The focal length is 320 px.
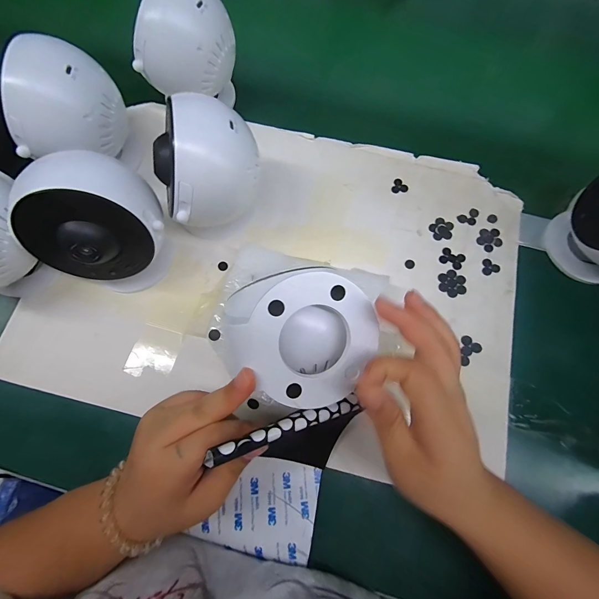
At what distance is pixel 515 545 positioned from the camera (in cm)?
20.2

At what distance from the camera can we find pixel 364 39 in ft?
3.473

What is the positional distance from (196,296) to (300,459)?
0.184m

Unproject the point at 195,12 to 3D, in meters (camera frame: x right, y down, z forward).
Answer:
(-0.097, -0.266, 0.292)

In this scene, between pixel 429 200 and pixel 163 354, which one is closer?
pixel 163 354

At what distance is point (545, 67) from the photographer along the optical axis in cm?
93.3

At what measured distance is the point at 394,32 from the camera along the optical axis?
1.040 metres

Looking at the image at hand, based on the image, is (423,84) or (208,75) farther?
(423,84)

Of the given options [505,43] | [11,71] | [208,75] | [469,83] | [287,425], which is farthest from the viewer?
[469,83]

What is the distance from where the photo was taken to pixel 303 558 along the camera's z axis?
0.833 feet

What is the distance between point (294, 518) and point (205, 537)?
74 mm

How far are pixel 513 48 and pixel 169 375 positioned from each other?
132.1 cm

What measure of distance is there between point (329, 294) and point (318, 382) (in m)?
0.057

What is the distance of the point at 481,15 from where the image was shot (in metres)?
0.960

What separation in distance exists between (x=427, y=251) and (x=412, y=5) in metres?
1.096

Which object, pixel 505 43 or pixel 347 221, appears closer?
pixel 347 221

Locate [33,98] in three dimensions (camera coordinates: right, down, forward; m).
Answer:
(-0.224, -0.169, 0.265)

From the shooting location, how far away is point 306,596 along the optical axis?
225mm

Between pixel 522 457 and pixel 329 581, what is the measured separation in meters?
0.199

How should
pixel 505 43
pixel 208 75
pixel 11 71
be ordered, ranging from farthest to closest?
pixel 505 43 → pixel 208 75 → pixel 11 71

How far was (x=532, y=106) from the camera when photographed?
0.985 m

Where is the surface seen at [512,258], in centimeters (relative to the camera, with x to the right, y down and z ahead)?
(22.9, -4.4, 33.9)

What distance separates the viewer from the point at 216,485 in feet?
0.655
